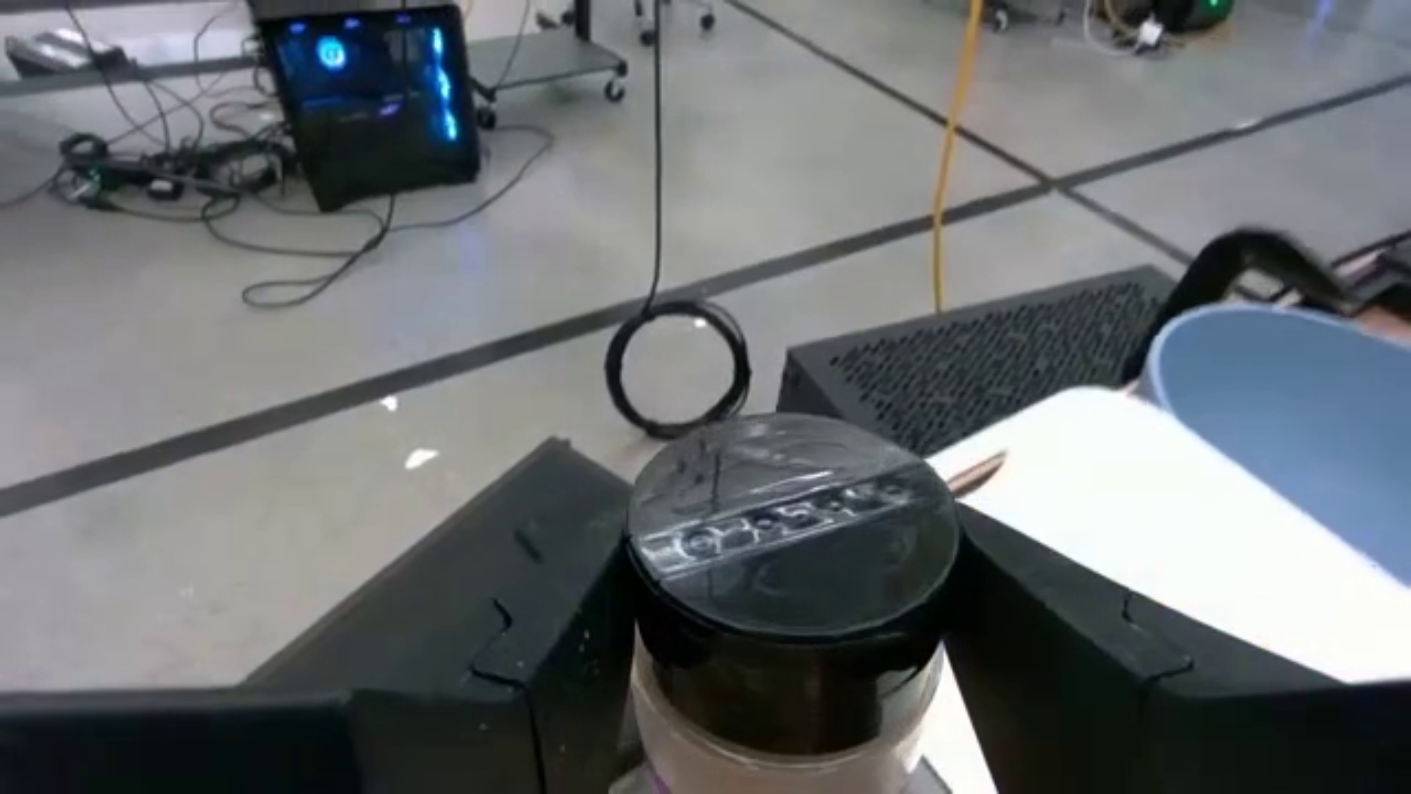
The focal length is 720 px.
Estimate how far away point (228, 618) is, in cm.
110.1
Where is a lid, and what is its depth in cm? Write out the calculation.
Pixel: (790, 517)
Edges: (793, 415), (793, 750)
Apparent span = 750 - 415 = 335 px
Actual span: about 4.5 cm
Depth = focal length * actual span / apparent span = 720 * 4.5 / 335 = 9.7 cm
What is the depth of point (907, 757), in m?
0.096
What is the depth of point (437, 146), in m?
1.993
